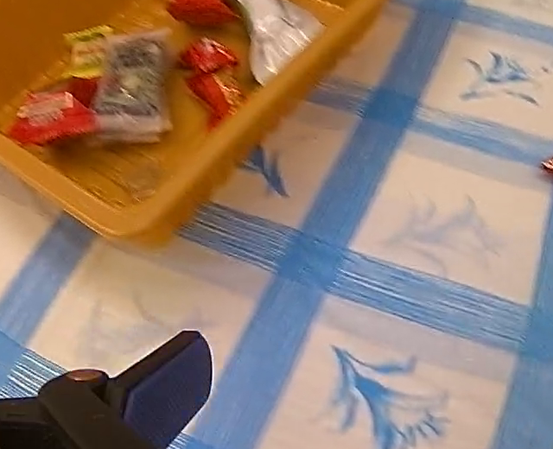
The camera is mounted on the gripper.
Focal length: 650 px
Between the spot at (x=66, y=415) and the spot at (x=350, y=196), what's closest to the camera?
The spot at (x=66, y=415)
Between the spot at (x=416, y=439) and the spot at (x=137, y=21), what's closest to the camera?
The spot at (x=416, y=439)
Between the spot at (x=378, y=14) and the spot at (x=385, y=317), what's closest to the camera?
The spot at (x=385, y=317)
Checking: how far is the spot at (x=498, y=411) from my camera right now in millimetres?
252 mm
